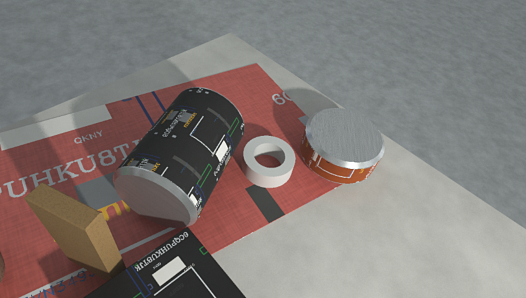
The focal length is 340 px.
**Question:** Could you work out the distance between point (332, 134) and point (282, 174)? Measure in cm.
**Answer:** roughly 6.9 cm

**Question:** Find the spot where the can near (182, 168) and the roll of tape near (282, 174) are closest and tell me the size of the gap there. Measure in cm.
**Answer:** roughly 0.8 cm

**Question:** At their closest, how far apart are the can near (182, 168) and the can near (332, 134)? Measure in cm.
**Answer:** roughly 6.5 cm

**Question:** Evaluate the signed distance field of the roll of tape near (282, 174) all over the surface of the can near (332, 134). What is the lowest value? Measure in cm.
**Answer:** roughly 1.4 cm

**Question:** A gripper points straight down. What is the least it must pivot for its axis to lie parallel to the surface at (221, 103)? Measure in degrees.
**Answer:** roughly 66°

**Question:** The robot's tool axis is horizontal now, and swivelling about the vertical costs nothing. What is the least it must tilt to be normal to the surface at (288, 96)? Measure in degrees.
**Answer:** roughly 84°

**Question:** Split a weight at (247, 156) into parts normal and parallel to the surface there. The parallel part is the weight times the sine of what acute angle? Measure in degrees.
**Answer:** roughly 1°

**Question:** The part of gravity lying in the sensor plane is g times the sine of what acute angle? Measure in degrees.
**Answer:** roughly 41°

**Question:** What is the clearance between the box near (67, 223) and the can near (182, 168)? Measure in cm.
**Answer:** roughly 4.0 cm

